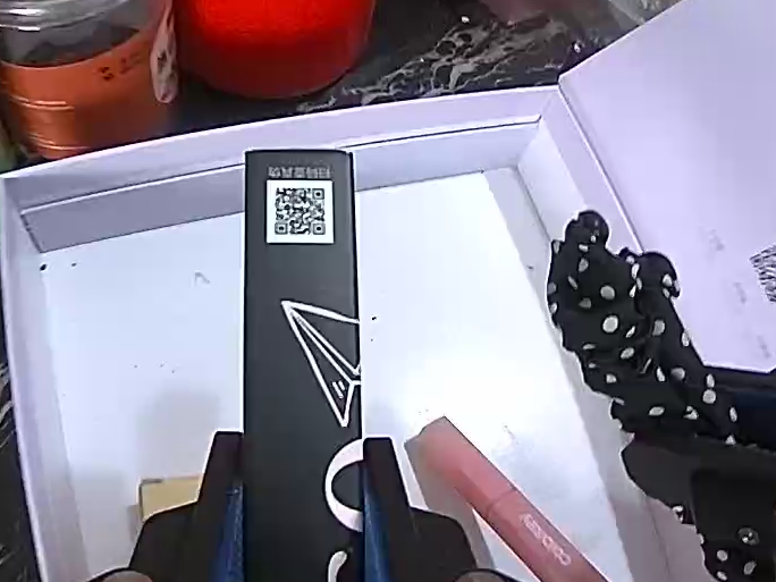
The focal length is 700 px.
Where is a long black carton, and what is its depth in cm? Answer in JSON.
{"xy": [302, 415], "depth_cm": 10.4}
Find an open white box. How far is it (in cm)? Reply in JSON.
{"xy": [118, 302], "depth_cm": 26.7}
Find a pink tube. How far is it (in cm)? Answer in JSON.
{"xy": [526, 546], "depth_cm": 20.5}
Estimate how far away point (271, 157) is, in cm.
11.3
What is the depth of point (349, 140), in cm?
26.3
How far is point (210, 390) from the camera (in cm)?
25.4
